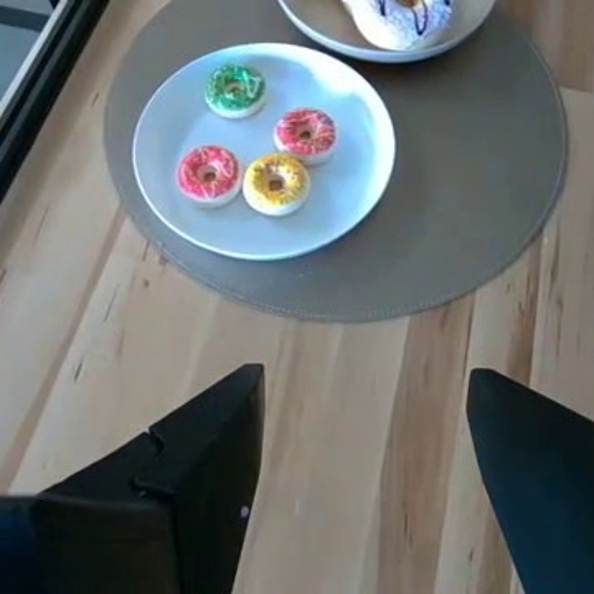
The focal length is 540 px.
If the robot must push one through a tight opening, which is the riskier choice, the pink-and-white donut at (304,131) or the plate at (312,81)?
The plate

If the pink-and-white donut at (304,131) and the plate at (312,81) were each laid flat in a case, which would need the longer case, the pink-and-white donut at (304,131) or the plate at (312,81)?
The plate

